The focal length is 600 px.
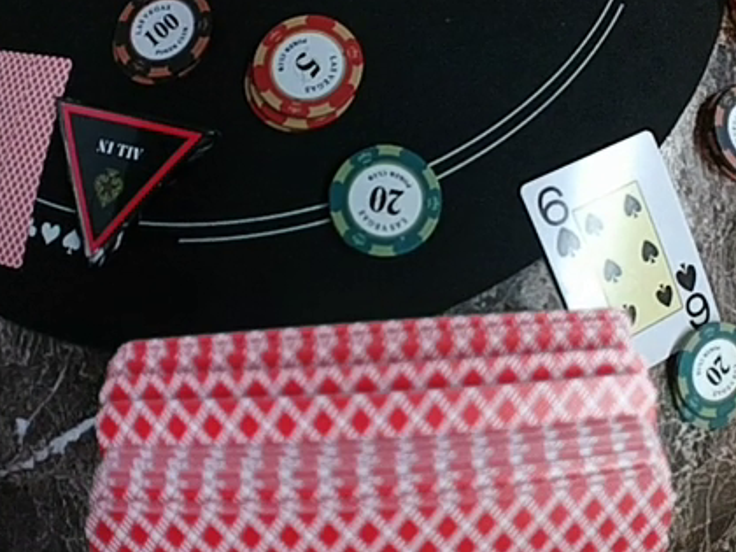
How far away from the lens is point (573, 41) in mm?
218

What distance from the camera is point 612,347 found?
0.212 ft

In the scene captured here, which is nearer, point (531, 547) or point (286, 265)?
point (531, 547)

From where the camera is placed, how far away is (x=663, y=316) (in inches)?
8.67

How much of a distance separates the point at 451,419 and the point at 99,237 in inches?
7.22

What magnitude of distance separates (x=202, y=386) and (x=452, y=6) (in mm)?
201

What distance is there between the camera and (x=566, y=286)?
219 millimetres

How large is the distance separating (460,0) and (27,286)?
206 mm

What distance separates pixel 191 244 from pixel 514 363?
175 millimetres

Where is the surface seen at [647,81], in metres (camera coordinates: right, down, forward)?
(0.114, -0.079, 0.218)

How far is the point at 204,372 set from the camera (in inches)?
2.47

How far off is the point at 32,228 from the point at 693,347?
269mm

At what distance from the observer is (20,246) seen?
215mm

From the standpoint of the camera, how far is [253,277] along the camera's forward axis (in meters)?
0.217

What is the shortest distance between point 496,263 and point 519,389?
0.161 meters

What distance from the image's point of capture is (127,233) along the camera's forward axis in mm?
216

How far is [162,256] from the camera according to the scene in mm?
216

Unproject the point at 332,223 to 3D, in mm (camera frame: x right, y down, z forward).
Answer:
(-13, -19, 217)

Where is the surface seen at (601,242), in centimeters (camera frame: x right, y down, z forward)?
(9.0, -1.3, 21.8)

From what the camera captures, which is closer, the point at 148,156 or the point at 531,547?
the point at 531,547
